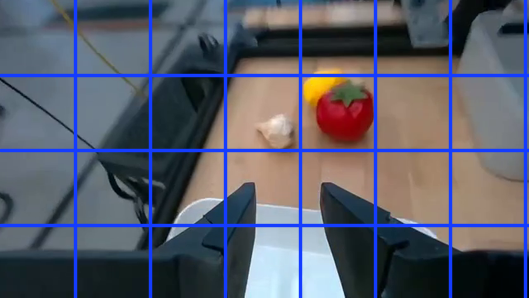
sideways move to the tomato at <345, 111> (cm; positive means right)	7.6
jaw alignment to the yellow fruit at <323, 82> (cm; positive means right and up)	(5.9, 2.2)
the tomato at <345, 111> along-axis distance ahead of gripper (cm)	19.8
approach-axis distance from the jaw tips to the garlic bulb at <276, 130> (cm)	22.2
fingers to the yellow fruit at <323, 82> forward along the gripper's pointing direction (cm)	24.1
